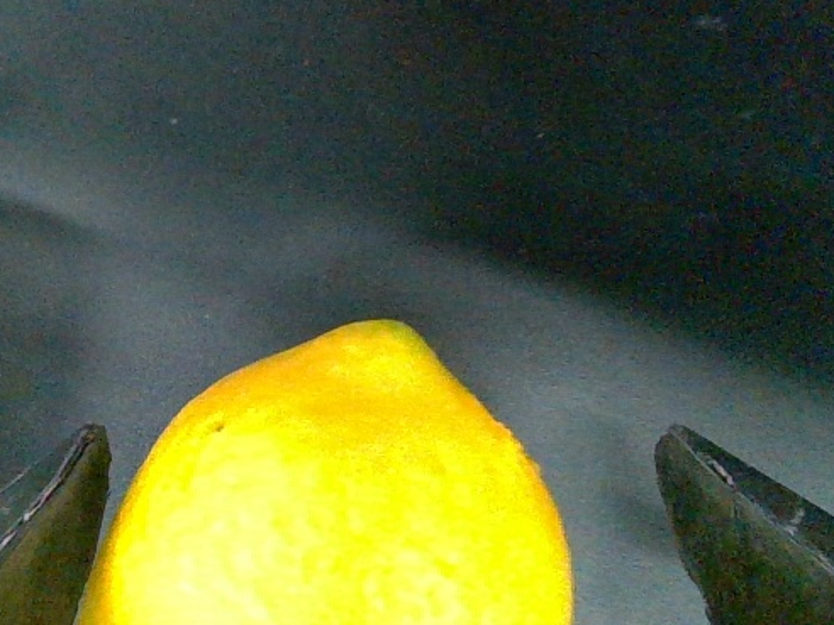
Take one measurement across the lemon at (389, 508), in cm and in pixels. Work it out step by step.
Physical size ≈ 5.4 cm
Endpoints: (121, 508), (555, 508)
Apparent size = 555 - 121 = 434 px
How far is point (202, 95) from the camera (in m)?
0.138
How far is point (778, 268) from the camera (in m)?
0.122
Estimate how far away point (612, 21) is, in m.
0.127
